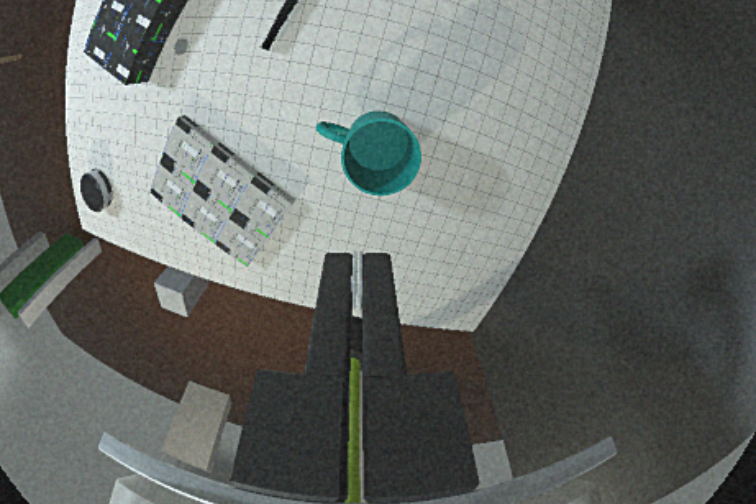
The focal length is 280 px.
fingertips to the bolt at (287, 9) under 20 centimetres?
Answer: No
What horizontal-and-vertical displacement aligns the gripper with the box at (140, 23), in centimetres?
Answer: Left by 29.4 centimetres / up by 19.8 centimetres
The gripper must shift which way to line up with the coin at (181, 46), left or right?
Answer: Left
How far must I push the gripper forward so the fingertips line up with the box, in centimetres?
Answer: Roughly 21.9 centimetres
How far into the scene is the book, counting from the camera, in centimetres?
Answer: Roughly 36.5 centimetres
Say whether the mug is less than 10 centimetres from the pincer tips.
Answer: No
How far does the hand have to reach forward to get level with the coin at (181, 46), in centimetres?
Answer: Roughly 27.1 centimetres
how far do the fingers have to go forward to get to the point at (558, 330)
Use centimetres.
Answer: Roughly 9.8 centimetres
